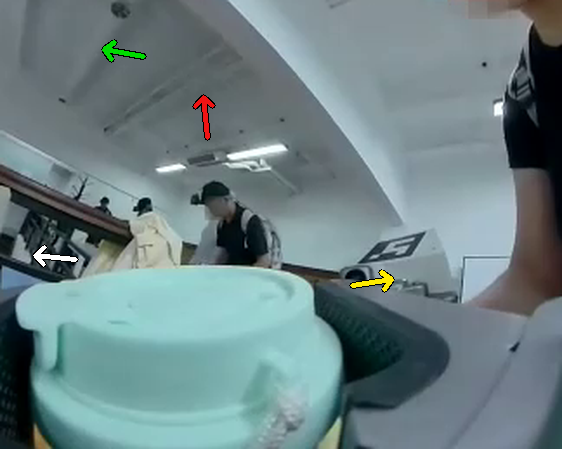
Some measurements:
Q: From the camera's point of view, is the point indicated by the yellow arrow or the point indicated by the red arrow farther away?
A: the point indicated by the red arrow
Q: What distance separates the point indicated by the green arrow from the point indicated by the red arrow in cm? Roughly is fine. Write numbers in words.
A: one hundred seventy-two centimetres
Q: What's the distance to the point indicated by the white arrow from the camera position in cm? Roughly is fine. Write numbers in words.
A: two hundred twenty-seven centimetres
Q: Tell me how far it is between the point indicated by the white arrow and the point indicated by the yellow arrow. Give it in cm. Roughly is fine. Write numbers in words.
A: three hundred fifty-seven centimetres
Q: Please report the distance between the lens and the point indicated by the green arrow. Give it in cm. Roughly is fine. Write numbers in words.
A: two hundred sixty-one centimetres
